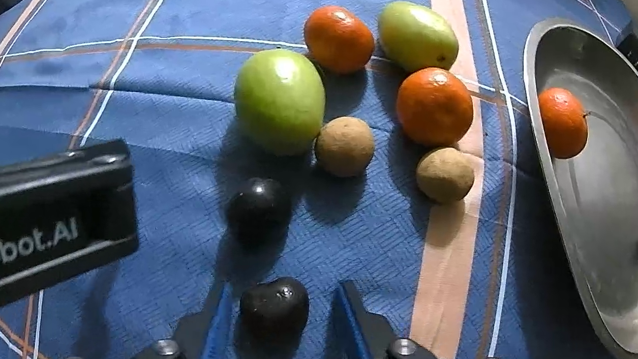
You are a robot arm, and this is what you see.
blue cloth (x, y) = <180, 114>
big green fruit visible = true
